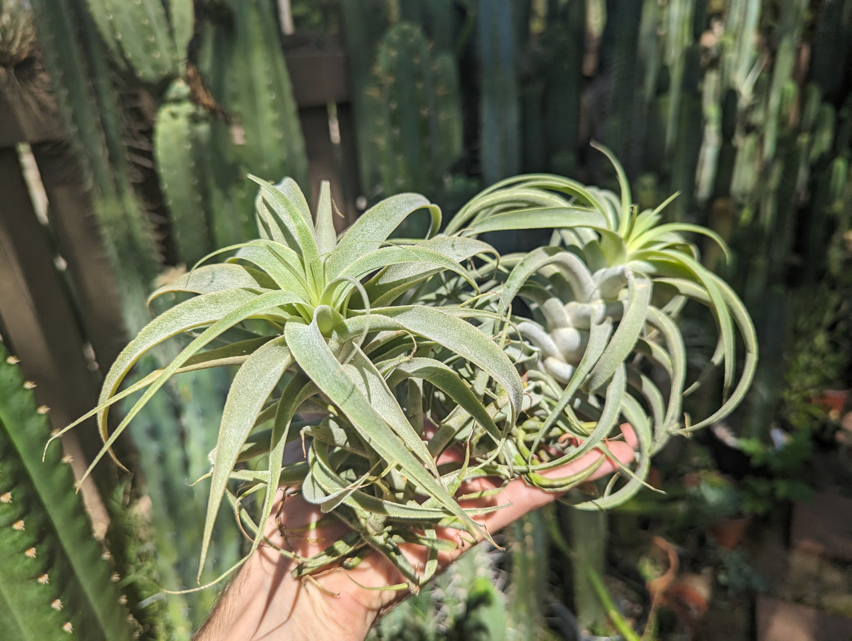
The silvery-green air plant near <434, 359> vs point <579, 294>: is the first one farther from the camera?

no

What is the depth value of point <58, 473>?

The depth is 11.0 in.

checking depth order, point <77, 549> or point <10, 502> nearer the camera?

Point <10, 502> sits closer.

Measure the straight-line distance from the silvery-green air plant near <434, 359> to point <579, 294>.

roughly 3.1 in

